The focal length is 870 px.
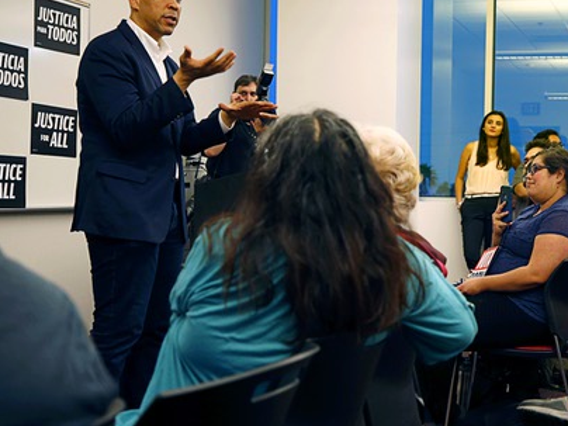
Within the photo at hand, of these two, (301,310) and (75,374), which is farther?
(301,310)

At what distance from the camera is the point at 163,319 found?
3.24m

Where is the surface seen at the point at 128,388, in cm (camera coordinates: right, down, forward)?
(-58, 66, 330)

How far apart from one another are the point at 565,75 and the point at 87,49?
604 centimetres

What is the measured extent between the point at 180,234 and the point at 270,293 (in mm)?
1772

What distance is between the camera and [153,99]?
115 inches

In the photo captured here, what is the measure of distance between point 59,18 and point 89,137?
2.72 m

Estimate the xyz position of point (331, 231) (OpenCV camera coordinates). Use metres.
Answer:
(0.08, 0.03, 1.52)

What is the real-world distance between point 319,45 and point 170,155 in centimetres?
476

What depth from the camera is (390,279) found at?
159cm

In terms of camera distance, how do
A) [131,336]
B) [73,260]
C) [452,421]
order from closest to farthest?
[131,336]
[452,421]
[73,260]

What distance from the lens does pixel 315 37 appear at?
304 inches

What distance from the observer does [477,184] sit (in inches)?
301

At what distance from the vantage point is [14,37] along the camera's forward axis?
5130 millimetres

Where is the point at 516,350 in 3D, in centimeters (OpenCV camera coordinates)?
(93, 55, 342)

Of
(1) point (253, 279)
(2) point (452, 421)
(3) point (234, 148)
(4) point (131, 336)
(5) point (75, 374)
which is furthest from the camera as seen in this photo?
(3) point (234, 148)

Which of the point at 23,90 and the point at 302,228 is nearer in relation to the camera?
the point at 302,228

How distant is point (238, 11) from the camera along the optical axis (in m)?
8.00

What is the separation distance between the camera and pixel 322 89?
7695 mm

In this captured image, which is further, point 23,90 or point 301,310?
point 23,90

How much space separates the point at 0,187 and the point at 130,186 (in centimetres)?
226

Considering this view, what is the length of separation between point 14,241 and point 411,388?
3661mm

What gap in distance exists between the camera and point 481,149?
7.60 metres
